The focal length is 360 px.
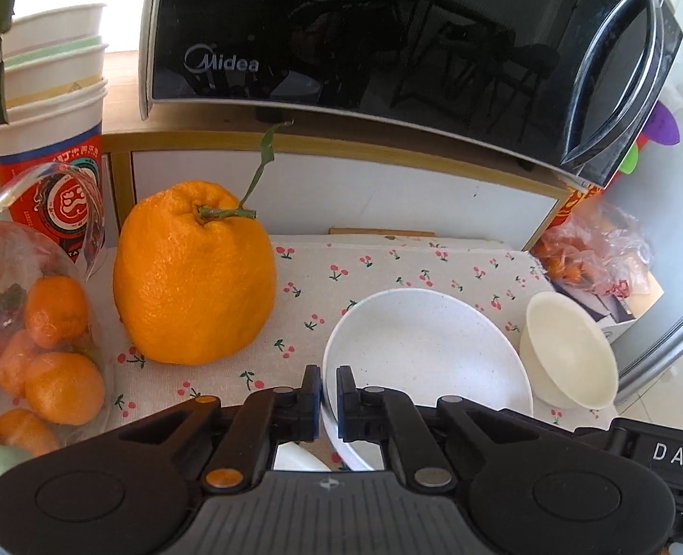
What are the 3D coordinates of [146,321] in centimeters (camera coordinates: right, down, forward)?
(-9.0, 2.0, 14.5)

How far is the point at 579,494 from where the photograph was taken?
1.77 inches

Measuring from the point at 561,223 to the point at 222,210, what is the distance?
0.61 metres

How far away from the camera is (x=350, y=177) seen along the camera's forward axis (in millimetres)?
289

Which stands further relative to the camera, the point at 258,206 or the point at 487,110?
the point at 258,206

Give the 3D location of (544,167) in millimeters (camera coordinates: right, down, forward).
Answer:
(268, -147, 397)

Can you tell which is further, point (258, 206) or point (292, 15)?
point (258, 206)

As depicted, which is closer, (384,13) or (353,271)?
(384,13)

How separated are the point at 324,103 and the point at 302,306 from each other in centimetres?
13.5

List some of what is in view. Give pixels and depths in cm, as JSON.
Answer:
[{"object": "cherry-print cloth", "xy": [378, 264], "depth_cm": 29.6}, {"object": "large knobbly orange citrus fruit", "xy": [193, 278], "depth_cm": 14.2}, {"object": "smaller cream matte bowl", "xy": [573, 349], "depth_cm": 27.3}, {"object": "white speckled round bowl", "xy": [425, 349], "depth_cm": 19.4}]

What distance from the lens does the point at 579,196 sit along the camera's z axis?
1.799ft

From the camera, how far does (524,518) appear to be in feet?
0.14

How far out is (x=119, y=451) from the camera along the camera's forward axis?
57 mm

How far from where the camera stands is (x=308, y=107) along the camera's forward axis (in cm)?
18.9

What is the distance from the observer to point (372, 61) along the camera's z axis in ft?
0.58

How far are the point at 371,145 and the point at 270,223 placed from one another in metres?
0.11

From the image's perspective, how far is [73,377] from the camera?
11.9cm

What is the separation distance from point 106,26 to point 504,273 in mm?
621
